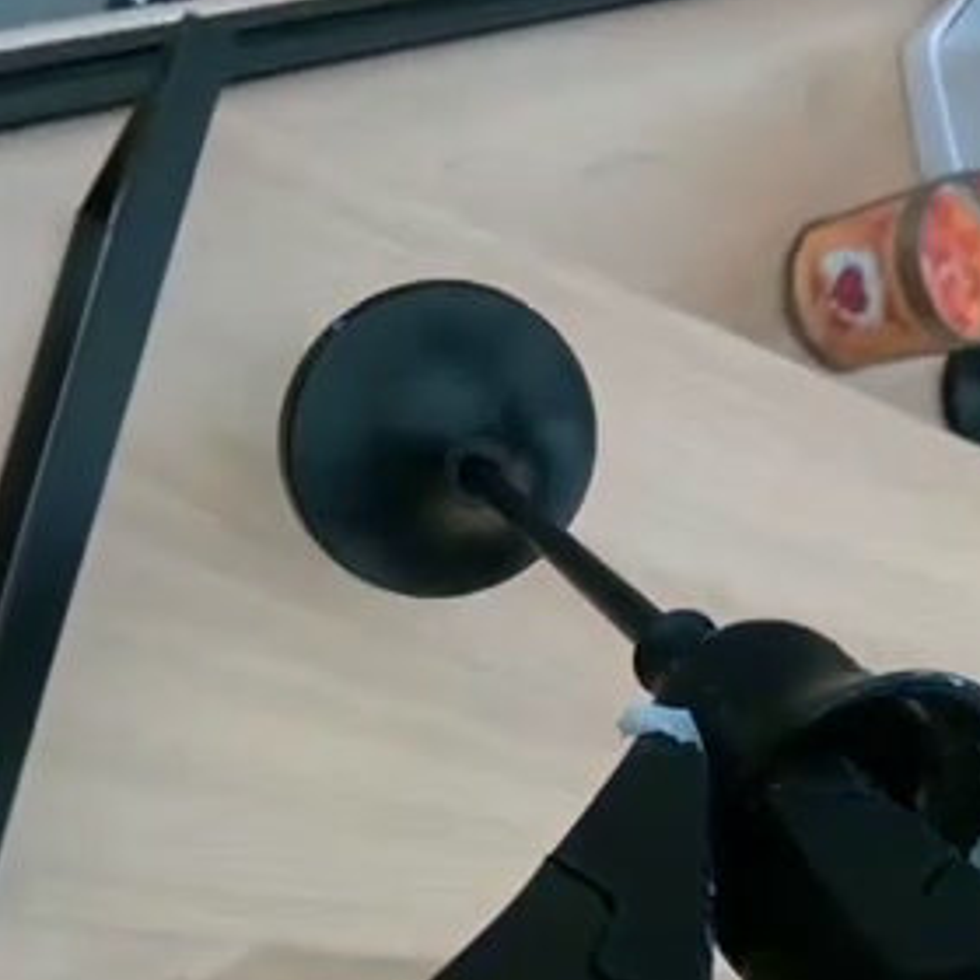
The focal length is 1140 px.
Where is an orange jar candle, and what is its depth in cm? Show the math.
Position in the image: (908, 267)
Edges: (896, 198), (926, 356)
Span in pixels = sqrt((926 - 896)^2 + (356 - 198)^2) = 161 px
Actual span ≈ 7.0 cm
Depth = focal length * actual span / span in pixels = 1140 * 7.0 / 161 = 49.6 cm
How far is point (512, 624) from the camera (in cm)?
31.6
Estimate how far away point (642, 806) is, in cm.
8.3
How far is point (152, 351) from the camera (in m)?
0.264
